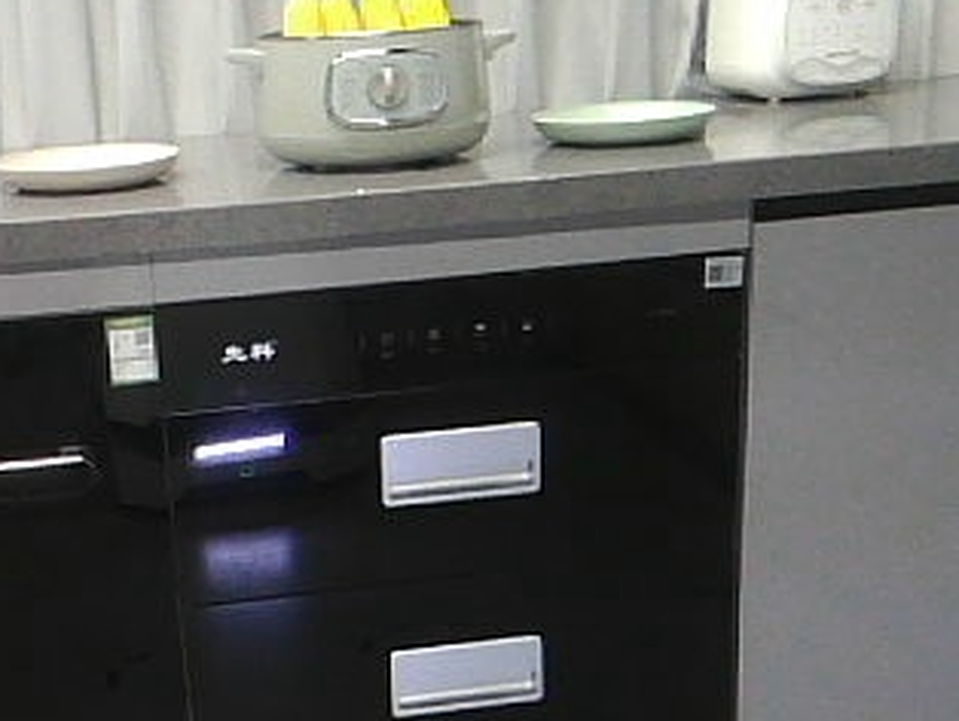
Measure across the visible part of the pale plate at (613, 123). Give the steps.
True size: about 17.2 cm
Edges: (536, 123), (703, 123)
Size in pixels = 703 - 536 = 167 px
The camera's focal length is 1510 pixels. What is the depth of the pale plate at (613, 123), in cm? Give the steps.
Depth = focal length * true size / size in pixels = 1510 * 17.2 / 167 = 155.5 cm
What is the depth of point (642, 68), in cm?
203.9
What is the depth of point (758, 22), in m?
1.860
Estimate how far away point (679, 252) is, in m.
1.464
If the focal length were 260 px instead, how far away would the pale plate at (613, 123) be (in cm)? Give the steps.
Depth = focal length * true size / size in pixels = 260 * 17.2 / 167 = 26.8 cm
